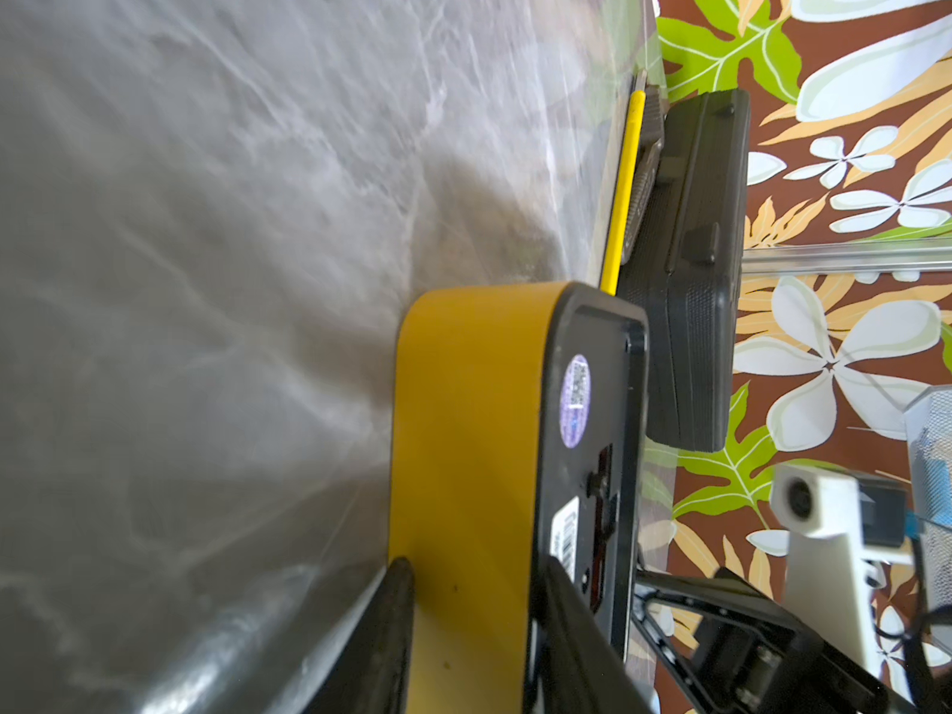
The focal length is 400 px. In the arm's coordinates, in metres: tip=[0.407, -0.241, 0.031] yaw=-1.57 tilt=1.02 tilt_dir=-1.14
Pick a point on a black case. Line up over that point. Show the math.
Black case: at (679, 278)
Spot straight below the gripper: (401, 552)
Offset right in the picture ≈ 0.196 m
Offset up in the picture ≈ 0.077 m
Picture right, in the arm's axes = (cos(yaw), sin(yaw)) = (cos(-1.57), sin(-1.57)) = (0.001, -1.000)
Picture up, in the arm's axes = (-sin(yaw), cos(yaw)) = (1.000, 0.001)
Move = offset right × picture right + offset up × picture up = 0.196 × (0.001, -1.000) + 0.077 × (1.000, 0.001) = (0.077, -0.196) m
Goal = tip + move = (0.407, -0.241) + (0.077, -0.196) = (0.484, -0.437) m
Length of the move = √(0.077² + (-0.196)²) = 0.211 m
Lined up before moving (within 0.02 m)? 0.211 ≥ 0.02, so no
